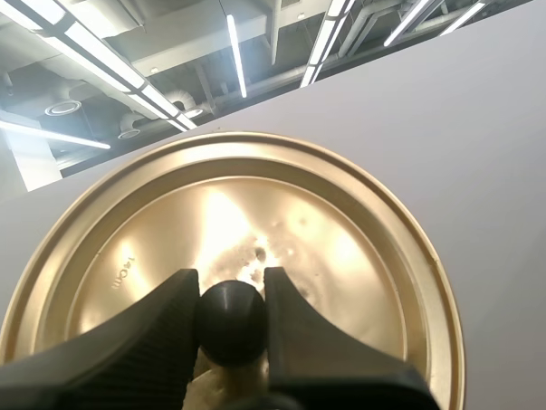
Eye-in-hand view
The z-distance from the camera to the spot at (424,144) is 23 inches.
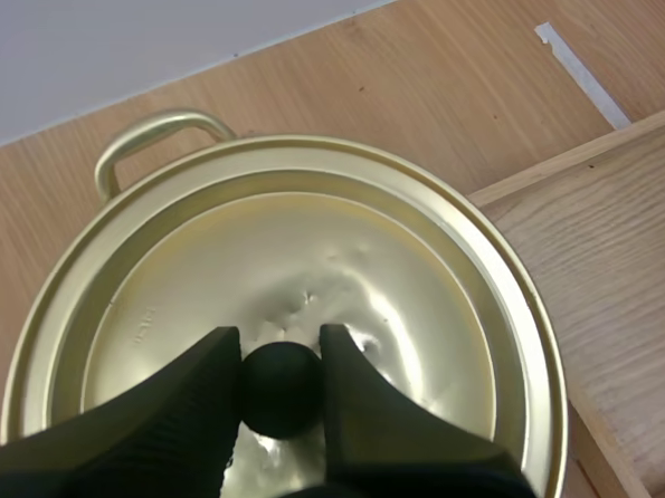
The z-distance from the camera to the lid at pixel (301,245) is 6 inches.
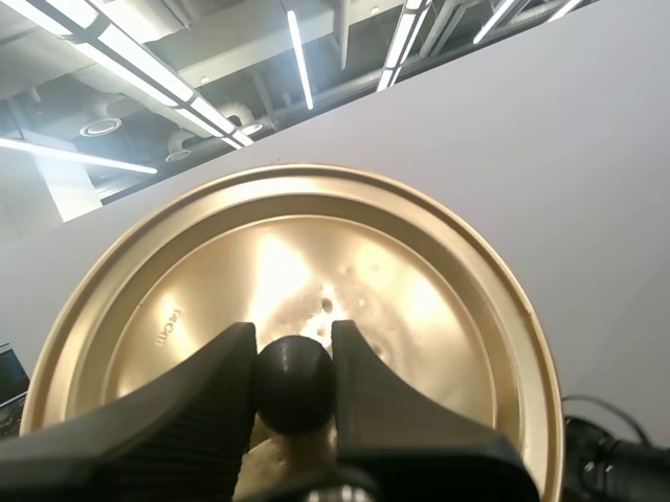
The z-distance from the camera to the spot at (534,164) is 23 inches.
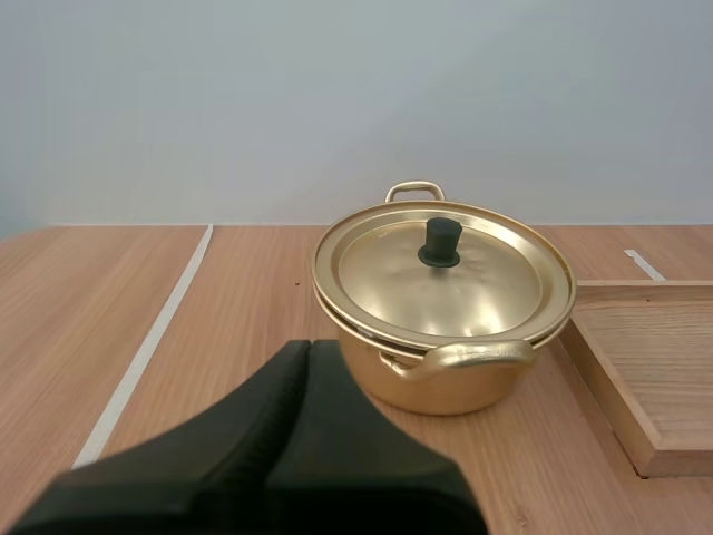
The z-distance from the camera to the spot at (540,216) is 20 inches.
